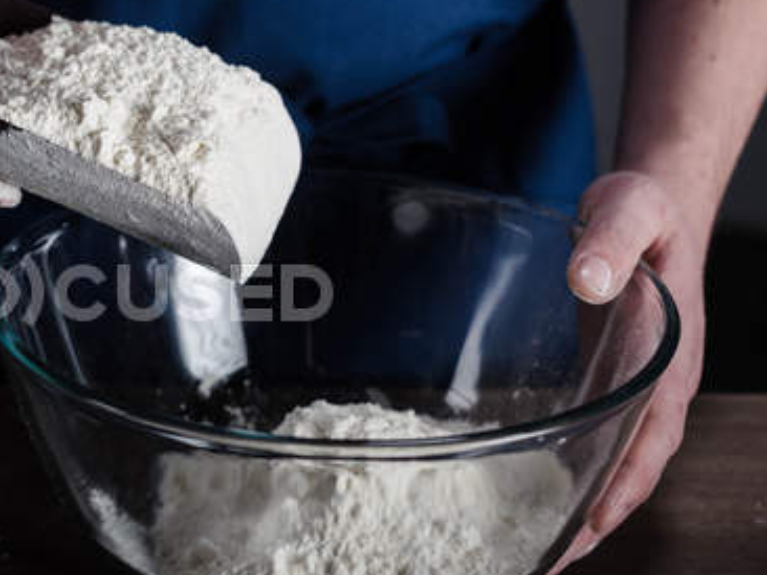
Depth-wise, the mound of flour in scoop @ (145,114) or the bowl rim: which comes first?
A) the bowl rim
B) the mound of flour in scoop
A

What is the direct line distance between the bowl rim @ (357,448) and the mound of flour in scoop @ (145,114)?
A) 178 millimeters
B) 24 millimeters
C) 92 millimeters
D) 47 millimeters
A

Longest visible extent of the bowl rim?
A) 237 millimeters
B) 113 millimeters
A

